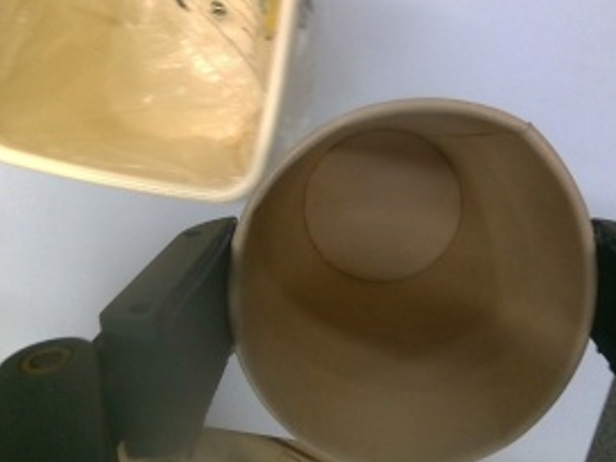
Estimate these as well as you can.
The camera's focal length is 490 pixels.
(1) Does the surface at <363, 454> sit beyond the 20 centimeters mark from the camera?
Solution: No
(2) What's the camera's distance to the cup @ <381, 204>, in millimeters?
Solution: I'd say 166 millimeters.
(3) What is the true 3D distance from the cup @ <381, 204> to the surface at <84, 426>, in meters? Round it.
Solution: Looks like 0.12 meters.
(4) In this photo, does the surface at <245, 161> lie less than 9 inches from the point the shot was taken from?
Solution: No
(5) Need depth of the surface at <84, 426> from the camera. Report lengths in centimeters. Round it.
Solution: I'd estimate 6 centimeters.
